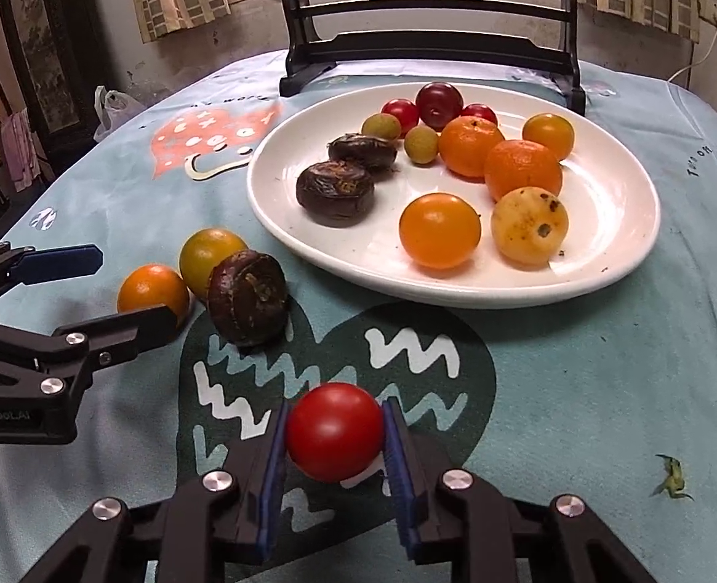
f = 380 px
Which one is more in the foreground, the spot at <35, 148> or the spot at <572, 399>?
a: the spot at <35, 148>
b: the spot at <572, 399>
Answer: b: the spot at <572, 399>
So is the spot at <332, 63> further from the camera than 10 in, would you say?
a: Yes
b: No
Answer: a: Yes
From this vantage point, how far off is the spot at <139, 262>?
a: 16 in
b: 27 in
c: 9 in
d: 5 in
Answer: c: 9 in
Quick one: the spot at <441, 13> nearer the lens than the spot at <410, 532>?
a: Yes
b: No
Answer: b: No
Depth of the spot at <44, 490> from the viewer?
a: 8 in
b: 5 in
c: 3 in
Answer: b: 5 in
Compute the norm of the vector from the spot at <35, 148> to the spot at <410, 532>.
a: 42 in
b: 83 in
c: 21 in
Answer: b: 83 in
